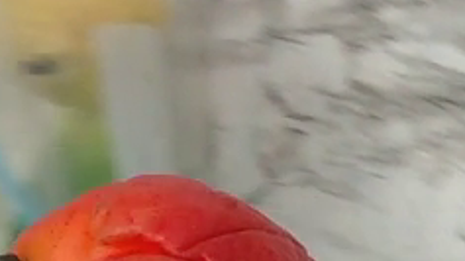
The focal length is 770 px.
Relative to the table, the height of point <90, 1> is 110 mm.
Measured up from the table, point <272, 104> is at 0 mm.
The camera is 332 mm above the table.
